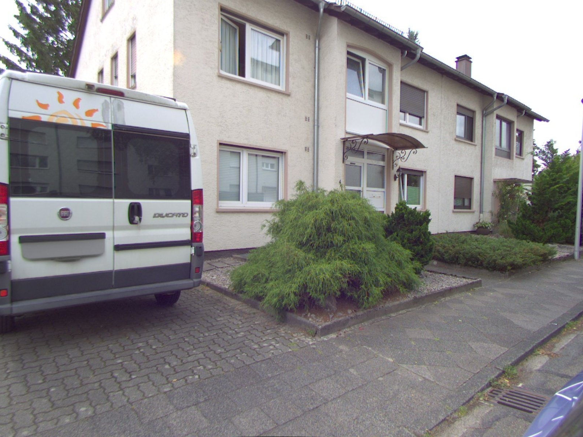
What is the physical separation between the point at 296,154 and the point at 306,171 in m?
0.50

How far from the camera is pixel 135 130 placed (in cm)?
369

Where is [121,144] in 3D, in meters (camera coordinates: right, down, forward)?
(-1.71, -0.72, 3.57)

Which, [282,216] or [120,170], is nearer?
[120,170]

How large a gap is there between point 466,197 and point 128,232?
53.2ft

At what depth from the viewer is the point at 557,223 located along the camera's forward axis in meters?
11.9

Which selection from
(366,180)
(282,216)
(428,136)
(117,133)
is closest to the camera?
(117,133)

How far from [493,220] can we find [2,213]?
16518 millimetres

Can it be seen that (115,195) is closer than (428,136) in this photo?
Yes

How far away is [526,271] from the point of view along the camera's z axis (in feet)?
26.8

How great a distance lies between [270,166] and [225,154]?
1251 millimetres

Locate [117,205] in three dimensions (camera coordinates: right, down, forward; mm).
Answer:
(-1760, -125, 3590)

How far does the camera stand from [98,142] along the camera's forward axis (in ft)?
11.2

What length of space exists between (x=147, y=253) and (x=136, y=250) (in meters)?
0.13

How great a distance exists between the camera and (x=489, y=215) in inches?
634

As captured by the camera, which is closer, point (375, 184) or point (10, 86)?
point (10, 86)

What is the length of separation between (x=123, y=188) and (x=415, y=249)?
4799mm

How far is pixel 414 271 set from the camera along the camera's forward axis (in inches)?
245

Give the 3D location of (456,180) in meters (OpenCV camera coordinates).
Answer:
(6.50, -1.46, 14.54)

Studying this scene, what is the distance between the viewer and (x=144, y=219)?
12.1 ft

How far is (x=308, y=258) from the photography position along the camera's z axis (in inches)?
179

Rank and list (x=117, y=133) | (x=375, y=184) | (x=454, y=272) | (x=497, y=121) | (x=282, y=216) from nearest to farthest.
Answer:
(x=117, y=133) → (x=282, y=216) → (x=454, y=272) → (x=375, y=184) → (x=497, y=121)

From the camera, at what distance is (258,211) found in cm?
825
